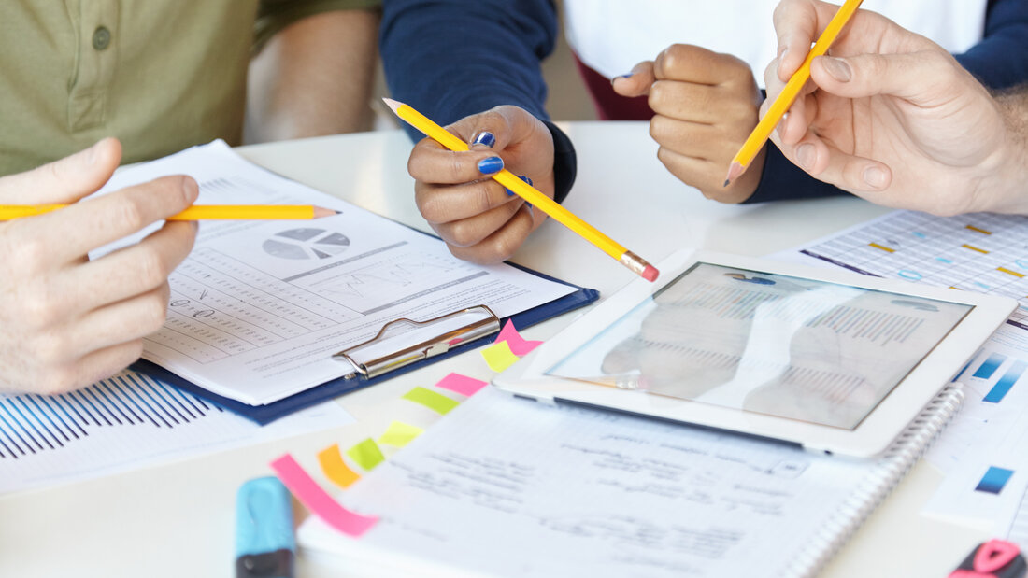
Which object lies further away from the lens, the yellow pencil seen at column 531, row 193 or the pink sticky note seen at column 320, row 499? Answer: yellow pencil
Tell me how long the yellow pencil seen at column 531, row 193 is, end to end. Measure in m. No need to be exact. Digits only. Answer: 0.19
what length is the digital tablet
Measure in m. No need to be exact. Digits only. Answer: 0.25
Quick question, how long is the metal clipboard clip? Measure in m. No need to be exact. Digits only. Answer: 0.09
Which is closer to where the photo was taken from, the printed document seen at column 301, row 281 or the digital tablet? Answer: digital tablet
